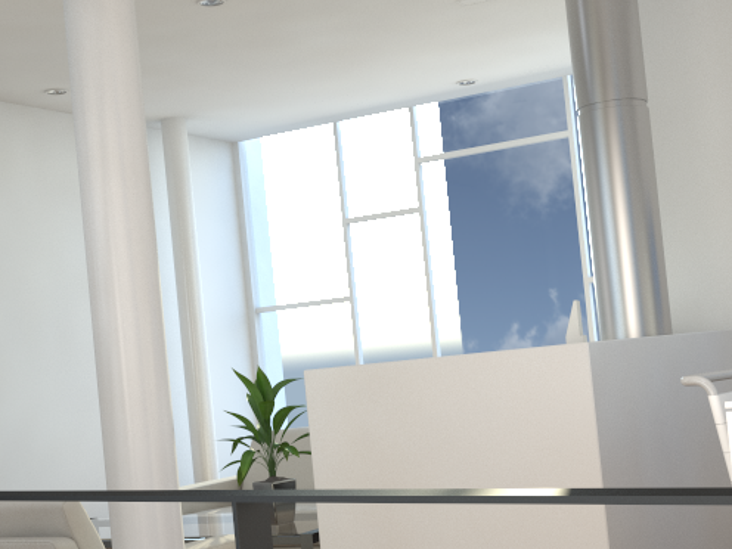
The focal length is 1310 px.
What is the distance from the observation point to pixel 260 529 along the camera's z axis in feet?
4.75

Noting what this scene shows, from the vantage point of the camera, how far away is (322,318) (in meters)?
8.42

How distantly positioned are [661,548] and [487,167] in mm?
4839

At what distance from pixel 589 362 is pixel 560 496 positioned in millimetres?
1829

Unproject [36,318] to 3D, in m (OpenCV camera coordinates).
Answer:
(-1.74, 0.23, 6.91)

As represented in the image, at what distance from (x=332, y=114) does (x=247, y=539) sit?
267 inches

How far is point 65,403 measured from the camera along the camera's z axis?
7022 millimetres

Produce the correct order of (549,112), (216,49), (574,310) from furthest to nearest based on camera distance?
(549,112)
(216,49)
(574,310)

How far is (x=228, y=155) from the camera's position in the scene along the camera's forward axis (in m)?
8.66

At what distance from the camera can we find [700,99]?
4705 millimetres

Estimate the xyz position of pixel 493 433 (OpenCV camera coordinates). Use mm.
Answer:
(296, 368, 3020)

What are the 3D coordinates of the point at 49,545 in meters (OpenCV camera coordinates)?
(-0.87, 0.75, 3.58)

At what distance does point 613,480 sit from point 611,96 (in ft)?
4.71

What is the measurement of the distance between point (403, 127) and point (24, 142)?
2.36m

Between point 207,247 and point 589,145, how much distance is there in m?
4.65

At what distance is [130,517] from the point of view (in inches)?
104

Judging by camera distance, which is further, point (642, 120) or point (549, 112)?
point (549, 112)

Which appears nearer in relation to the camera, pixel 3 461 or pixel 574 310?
pixel 574 310

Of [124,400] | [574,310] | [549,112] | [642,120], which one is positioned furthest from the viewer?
[549,112]

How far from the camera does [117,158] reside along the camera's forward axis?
2686 mm

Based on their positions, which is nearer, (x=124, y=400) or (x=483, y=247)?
(x=124, y=400)

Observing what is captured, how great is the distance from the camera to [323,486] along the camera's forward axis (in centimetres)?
324

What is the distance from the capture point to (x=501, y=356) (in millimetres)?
3015
